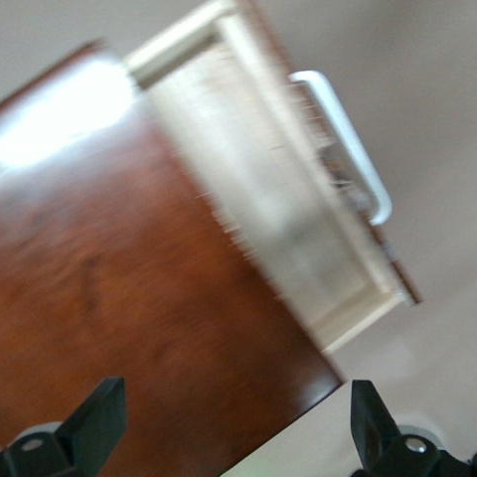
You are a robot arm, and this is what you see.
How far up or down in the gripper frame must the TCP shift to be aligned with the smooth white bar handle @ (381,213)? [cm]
Estimate: 7 cm up.

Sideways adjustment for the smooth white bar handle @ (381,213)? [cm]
13 cm right, more or less.

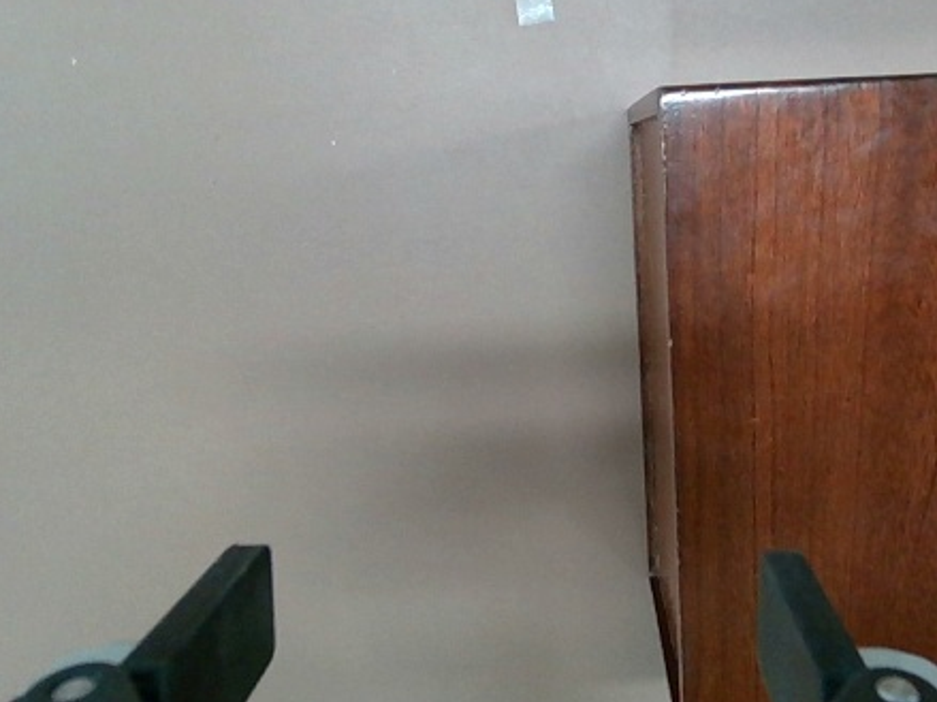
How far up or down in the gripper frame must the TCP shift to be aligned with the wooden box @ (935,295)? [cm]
Estimate: 3 cm up.

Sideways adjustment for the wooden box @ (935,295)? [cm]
17 cm right, more or less.

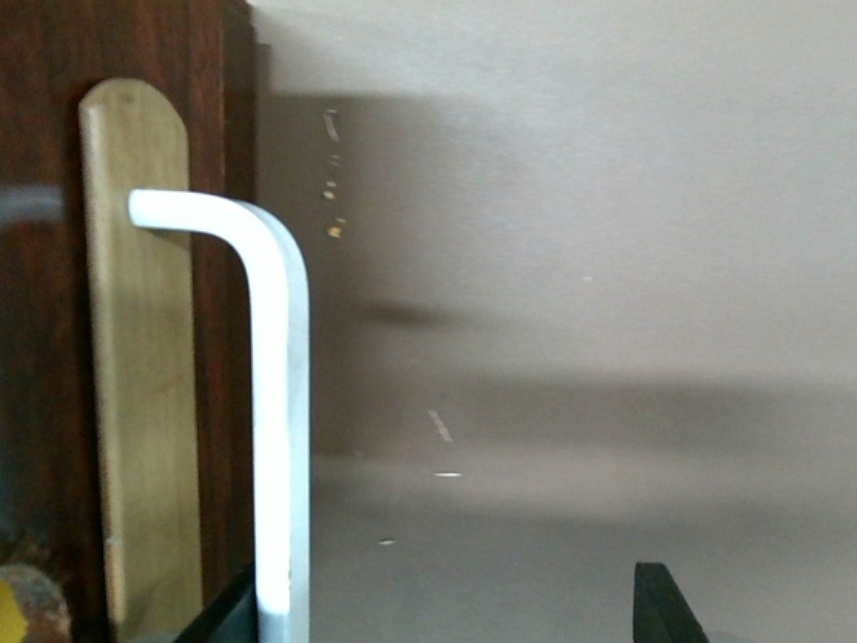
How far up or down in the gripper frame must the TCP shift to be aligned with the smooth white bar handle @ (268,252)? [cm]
Estimate: 9 cm up.

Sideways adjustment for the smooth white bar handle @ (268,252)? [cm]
4 cm left, more or less.

